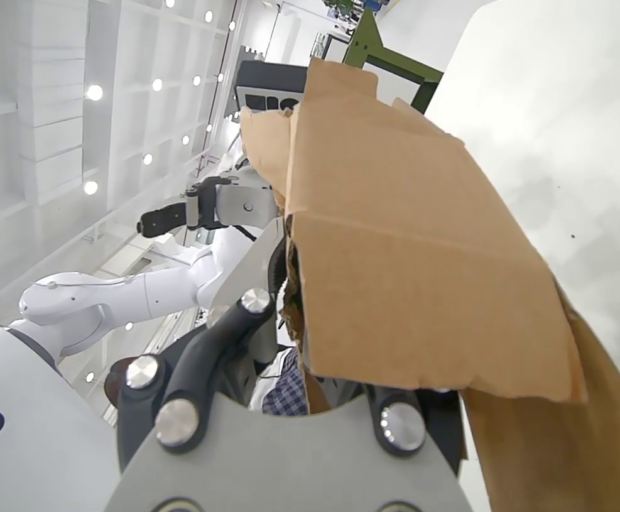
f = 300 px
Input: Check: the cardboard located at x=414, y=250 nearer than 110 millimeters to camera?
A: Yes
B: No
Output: A
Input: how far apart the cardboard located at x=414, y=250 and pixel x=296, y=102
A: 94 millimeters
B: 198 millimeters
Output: B
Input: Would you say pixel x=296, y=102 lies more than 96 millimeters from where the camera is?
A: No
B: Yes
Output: B
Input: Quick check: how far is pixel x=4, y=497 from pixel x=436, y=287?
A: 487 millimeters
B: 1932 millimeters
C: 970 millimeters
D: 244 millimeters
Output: A
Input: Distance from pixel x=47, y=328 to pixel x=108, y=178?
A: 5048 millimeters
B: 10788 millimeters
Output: A
